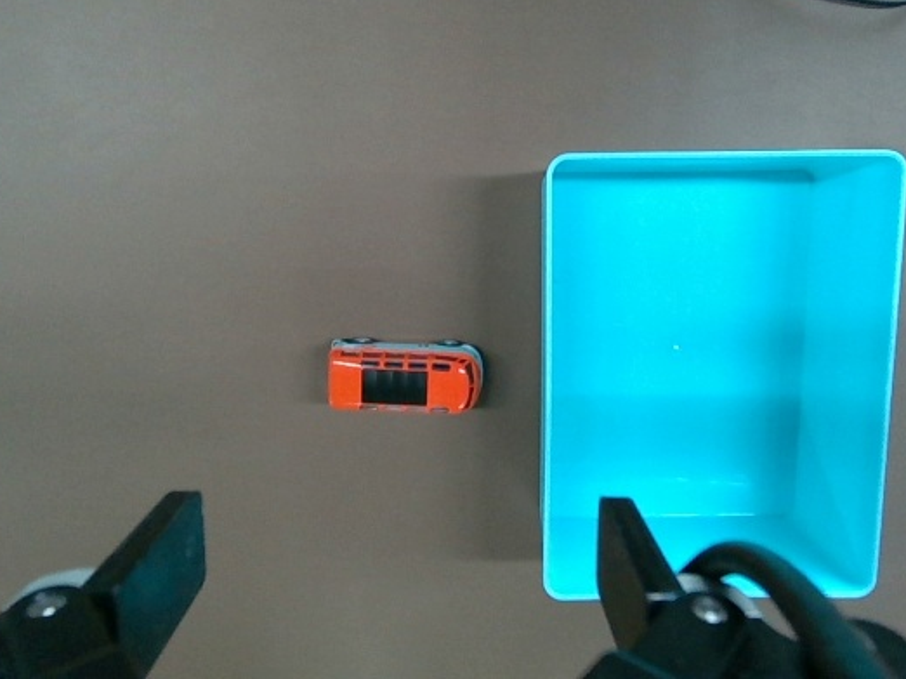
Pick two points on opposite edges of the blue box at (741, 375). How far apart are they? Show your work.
Actual span ≈ 24.8 cm
Edge pixels: (544, 374), (891, 376)
Apparent span = √((891 − 544)² + (376 − 374)²) = 347 px
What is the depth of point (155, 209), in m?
0.553
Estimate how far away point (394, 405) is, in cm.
51.6
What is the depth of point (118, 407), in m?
0.574
